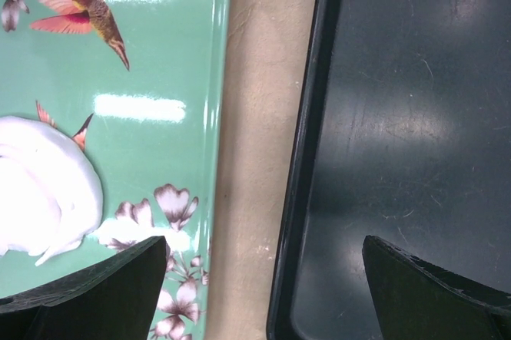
What distance separates the green floral rectangular tray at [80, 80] from the camera?
=> 21.3 cm
Is the green floral rectangular tray to the gripper's left or to its right?
=> Left
